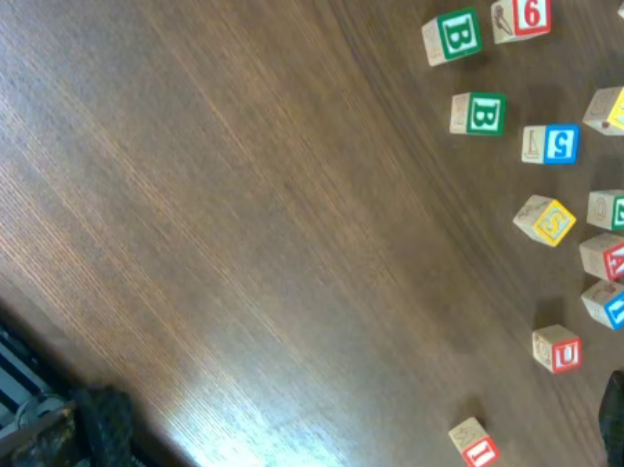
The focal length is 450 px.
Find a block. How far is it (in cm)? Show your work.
Position in the image: (543, 218)
Endpoints: (526, 205), (564, 236)
Apparent span = sqrt((564 - 526)^2 + (236 - 205)^2) = 49 px
Physical span: about 4.1 cm
Distance from the camera = focal length * physical span / apparent span = 450 * 4.1 / 49 = 37.7 cm
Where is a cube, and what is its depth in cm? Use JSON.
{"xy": [620, 105], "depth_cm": 35.9}
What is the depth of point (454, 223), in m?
0.386
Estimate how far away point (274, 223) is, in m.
0.354
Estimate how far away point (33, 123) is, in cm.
30.4
